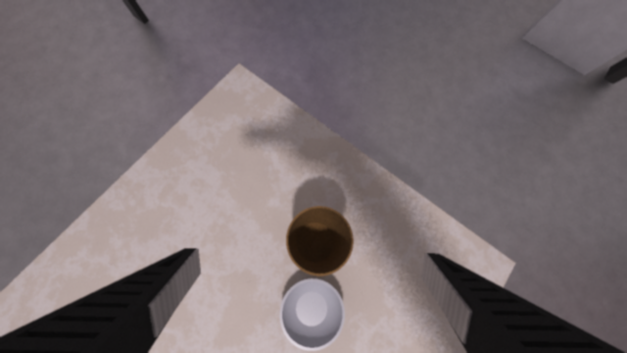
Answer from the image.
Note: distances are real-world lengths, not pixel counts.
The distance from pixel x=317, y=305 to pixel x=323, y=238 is 8.9 cm.
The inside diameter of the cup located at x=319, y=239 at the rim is 6.7 cm.
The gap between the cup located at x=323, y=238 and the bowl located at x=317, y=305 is 1.5 cm.
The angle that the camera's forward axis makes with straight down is 16 degrees.
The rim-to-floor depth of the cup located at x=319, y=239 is 10.5 cm.
